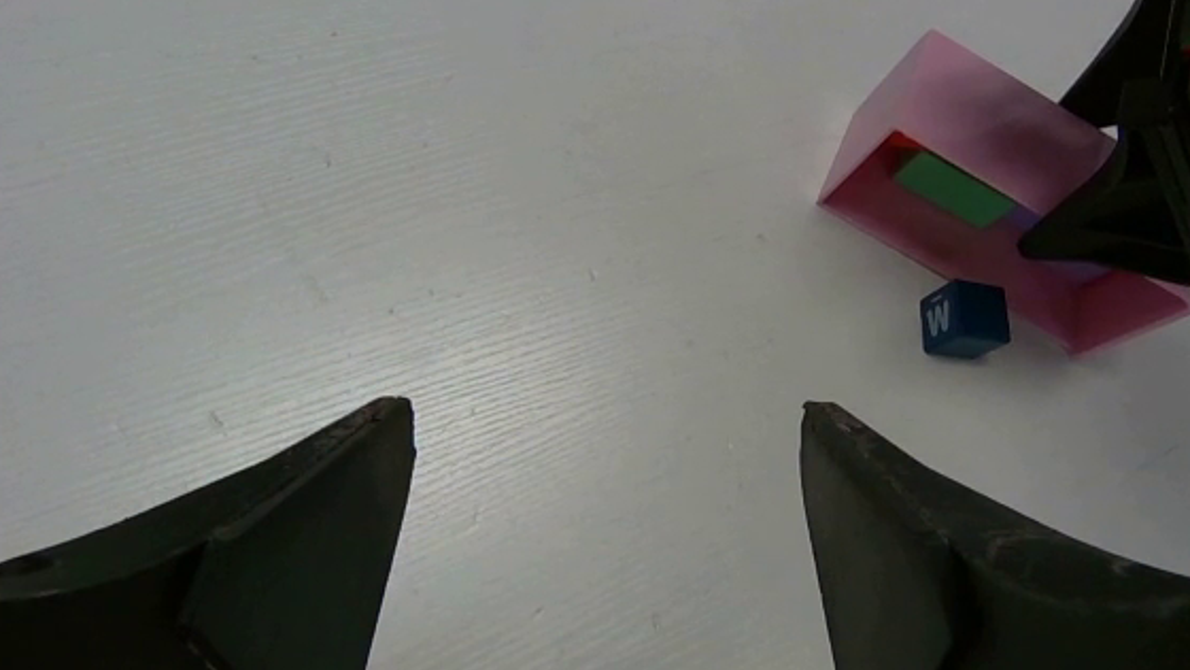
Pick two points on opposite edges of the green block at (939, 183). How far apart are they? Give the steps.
Actual size: about 5.4 cm
Endpoints: (903, 162), (1000, 218)
Apparent size = sqrt((1000 - 903)^2 + (218 - 162)^2) = 112 px
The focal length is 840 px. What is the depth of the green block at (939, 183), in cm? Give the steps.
Distance from the camera = focal length * actual size / apparent size = 840 * 5.4 / 112 = 40.5 cm
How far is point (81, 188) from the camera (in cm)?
33.2
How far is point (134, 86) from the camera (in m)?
0.35
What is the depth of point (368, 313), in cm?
34.9
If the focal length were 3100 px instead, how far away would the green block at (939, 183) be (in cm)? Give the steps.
Distance from the camera = focal length * actual size / apparent size = 3100 * 5.4 / 112 = 149.5 cm
